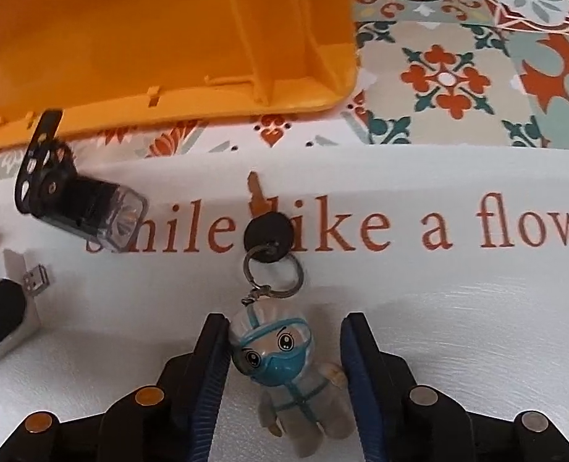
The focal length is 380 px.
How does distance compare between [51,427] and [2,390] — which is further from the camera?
[2,390]

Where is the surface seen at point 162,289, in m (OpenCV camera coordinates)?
(-0.053, 0.026, 0.160)

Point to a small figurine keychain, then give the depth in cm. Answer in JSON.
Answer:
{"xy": [289, 374], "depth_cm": 10.5}

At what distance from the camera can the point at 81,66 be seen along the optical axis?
0.160 meters

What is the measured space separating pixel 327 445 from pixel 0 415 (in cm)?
17.5

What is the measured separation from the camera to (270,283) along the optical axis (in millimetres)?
154

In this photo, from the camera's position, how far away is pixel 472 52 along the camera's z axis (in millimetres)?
183

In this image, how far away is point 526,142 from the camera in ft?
0.522

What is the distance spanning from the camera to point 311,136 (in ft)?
0.580

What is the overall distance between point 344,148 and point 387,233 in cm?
4.5

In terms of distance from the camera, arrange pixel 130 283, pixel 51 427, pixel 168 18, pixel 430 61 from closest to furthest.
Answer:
pixel 51 427 < pixel 168 18 < pixel 130 283 < pixel 430 61

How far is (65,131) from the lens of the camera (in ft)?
0.617

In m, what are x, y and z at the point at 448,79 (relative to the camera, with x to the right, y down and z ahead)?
(0.087, -0.080, 0.178)

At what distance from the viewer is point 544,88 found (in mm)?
169

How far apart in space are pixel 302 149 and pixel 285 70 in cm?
3.8

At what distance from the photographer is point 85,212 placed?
0.155 metres

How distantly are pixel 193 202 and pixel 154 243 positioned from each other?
26 mm

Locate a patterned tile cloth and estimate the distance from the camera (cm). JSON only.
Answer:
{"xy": [527, 50], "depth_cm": 18.0}

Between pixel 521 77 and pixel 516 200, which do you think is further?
pixel 521 77
